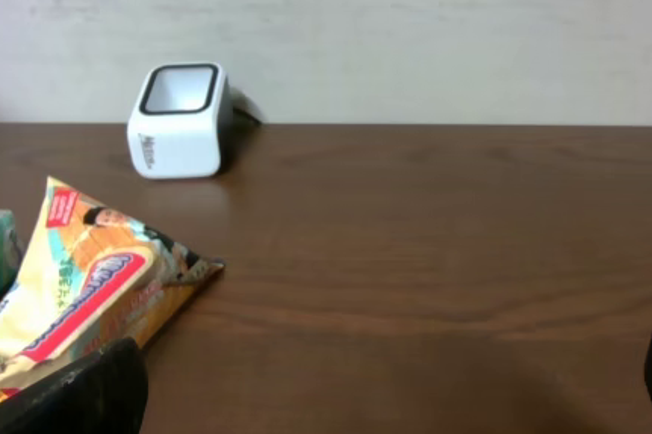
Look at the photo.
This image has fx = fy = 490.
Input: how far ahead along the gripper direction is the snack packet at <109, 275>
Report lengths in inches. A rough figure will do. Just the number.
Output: 7
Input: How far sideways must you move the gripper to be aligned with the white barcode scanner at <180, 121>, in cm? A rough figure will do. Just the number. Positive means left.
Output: 20
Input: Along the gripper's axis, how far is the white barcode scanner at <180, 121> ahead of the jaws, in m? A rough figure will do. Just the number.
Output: 0.38
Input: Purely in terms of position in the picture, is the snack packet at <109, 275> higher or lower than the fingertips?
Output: higher
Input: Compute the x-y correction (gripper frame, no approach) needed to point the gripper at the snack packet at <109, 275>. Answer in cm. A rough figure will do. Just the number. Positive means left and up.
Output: 16, -9
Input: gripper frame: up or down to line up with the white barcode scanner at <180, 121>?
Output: down
